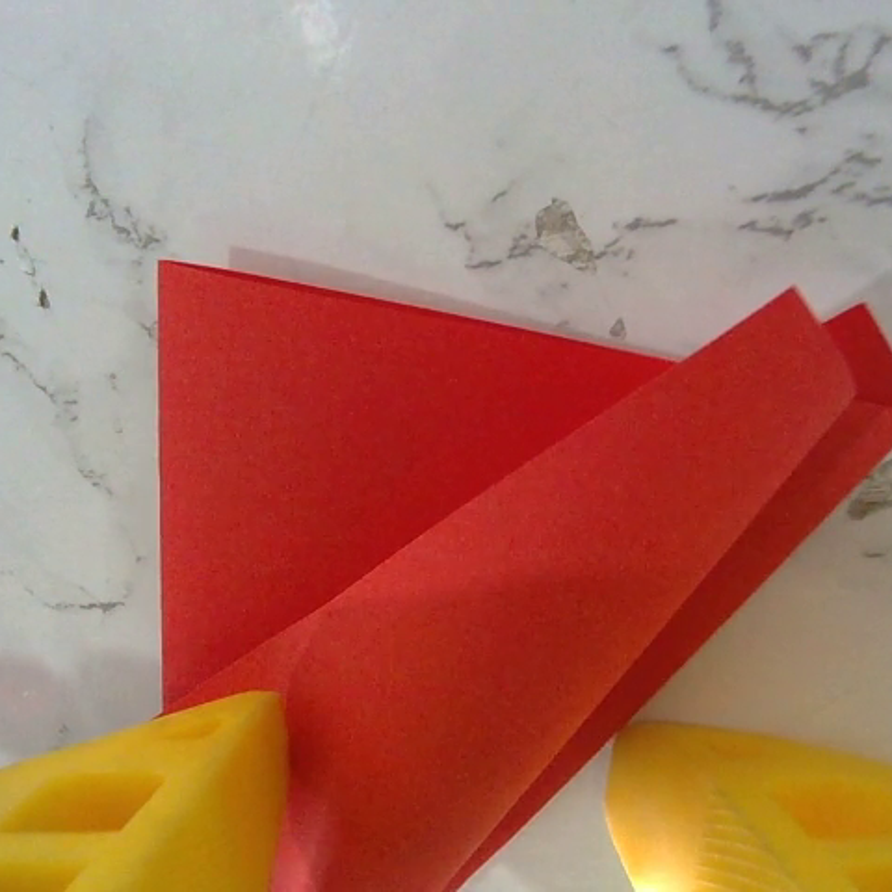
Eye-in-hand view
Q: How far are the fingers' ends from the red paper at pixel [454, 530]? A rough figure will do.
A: about 3 centimetres
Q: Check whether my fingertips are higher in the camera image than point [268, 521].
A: no
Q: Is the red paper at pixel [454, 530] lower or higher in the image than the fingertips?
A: higher
